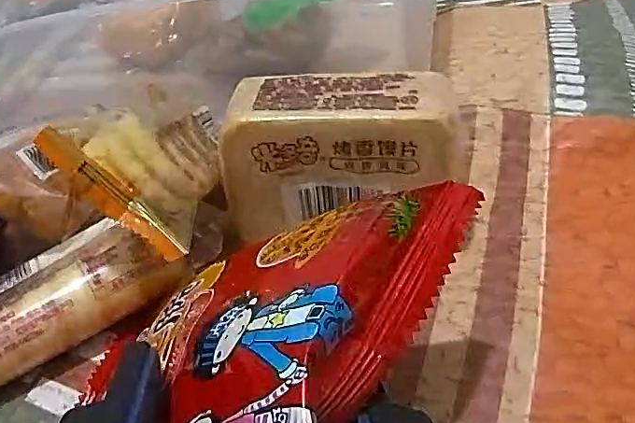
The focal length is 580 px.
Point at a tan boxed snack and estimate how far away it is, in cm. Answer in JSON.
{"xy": [306, 145], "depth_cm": 17.3}
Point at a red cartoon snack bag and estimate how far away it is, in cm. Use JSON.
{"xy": [281, 338], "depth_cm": 10.1}
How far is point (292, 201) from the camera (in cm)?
18.6
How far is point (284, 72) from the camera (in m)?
0.222
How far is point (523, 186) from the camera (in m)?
0.200
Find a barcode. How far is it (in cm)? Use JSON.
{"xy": [302, 199], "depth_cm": 18.6}
